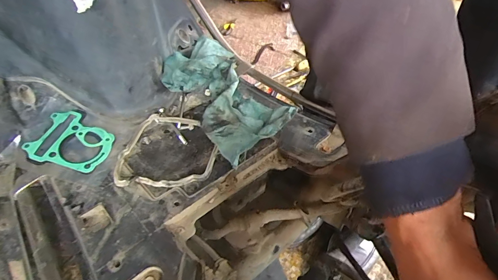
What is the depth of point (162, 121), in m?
0.45
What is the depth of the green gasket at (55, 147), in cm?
46.8
